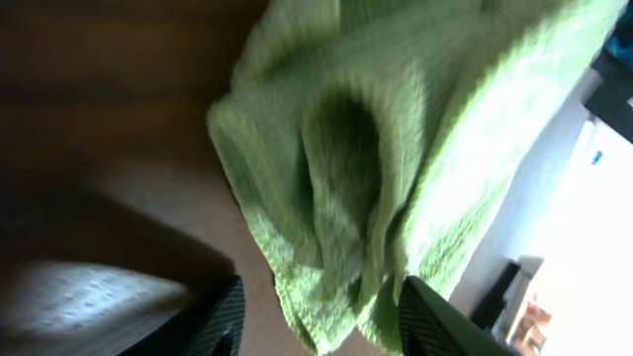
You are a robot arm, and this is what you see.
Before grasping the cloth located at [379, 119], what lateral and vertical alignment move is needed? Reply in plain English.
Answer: 1.4 cm right and 5.3 cm up in the gripper frame.
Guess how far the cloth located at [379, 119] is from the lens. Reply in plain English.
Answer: The cloth located at [379, 119] sits about 6.9 cm away.
